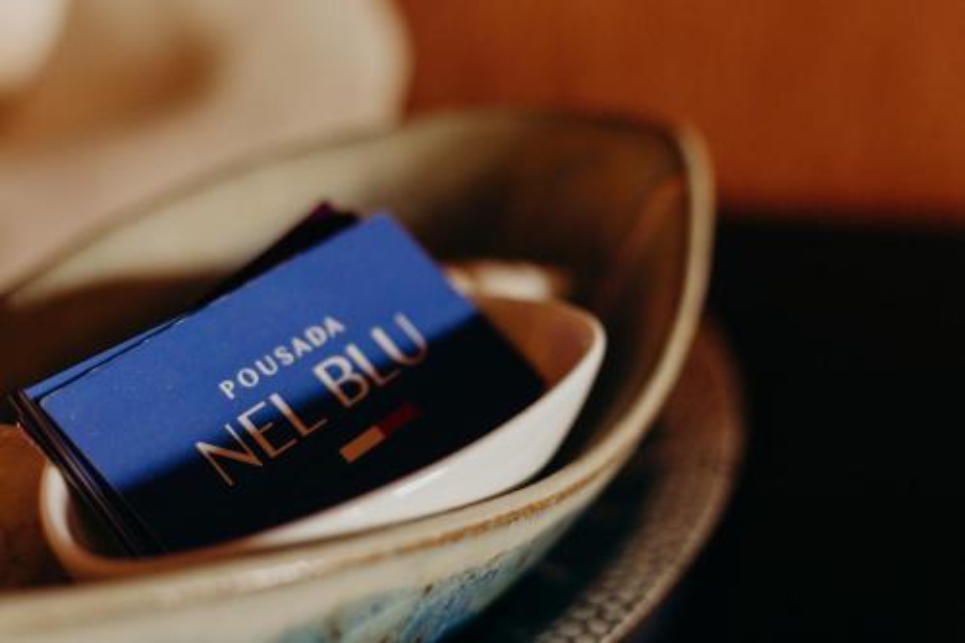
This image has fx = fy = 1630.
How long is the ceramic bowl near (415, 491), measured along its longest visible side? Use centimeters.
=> Approximately 10.8 centimeters
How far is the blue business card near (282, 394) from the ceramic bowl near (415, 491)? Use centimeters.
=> Approximately 4.7 centimeters
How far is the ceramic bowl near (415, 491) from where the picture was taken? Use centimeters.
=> Approximately 29.7 centimeters
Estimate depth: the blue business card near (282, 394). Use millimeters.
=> Approximately 330 millimeters
